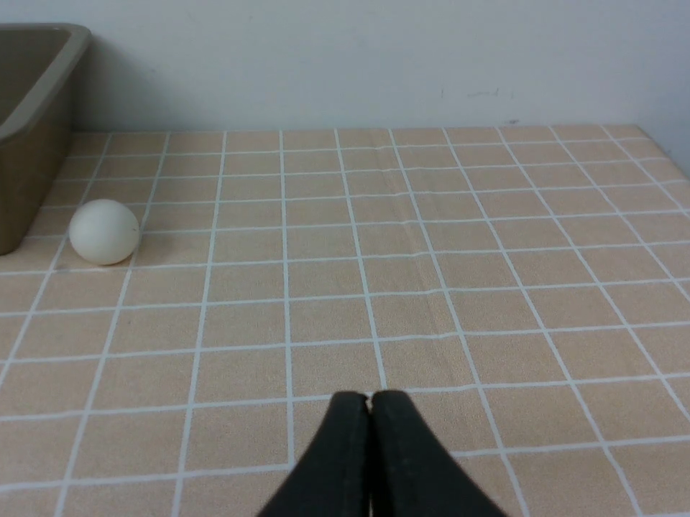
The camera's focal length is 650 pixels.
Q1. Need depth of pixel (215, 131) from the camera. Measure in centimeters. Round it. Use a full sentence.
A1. The camera is separated from pixel (215, 131) by 57cm.

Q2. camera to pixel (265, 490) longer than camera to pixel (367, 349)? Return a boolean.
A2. False

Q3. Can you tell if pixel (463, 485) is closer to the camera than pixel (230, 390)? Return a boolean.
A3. True

